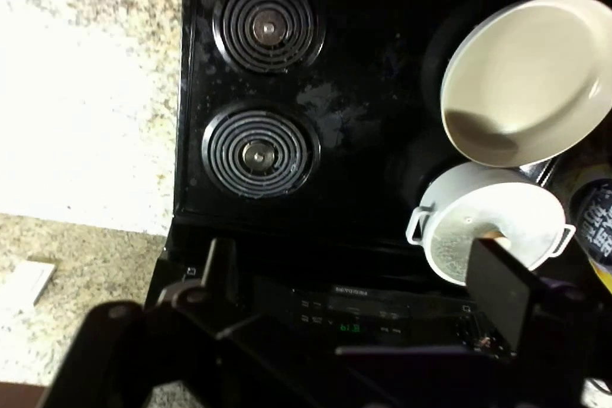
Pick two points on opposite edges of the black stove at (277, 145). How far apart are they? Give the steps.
Physical size: about 55.3 cm
Edge pixels: (177, 134), (451, 166)
Size in the image = sqrt((451 - 177)^2 + (166 - 134)^2) = 276 px
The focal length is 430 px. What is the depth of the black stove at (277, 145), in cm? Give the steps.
Distance from the camera = focal length * physical size / size in the image = 430 * 55.3 / 276 = 86.2 cm
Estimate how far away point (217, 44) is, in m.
0.743
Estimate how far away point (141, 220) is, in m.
1.021
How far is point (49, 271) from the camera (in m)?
0.890
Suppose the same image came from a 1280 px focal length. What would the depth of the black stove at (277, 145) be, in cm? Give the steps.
Distance from the camera = focal length * physical size / size in the image = 1280 * 55.3 / 276 = 256.5 cm
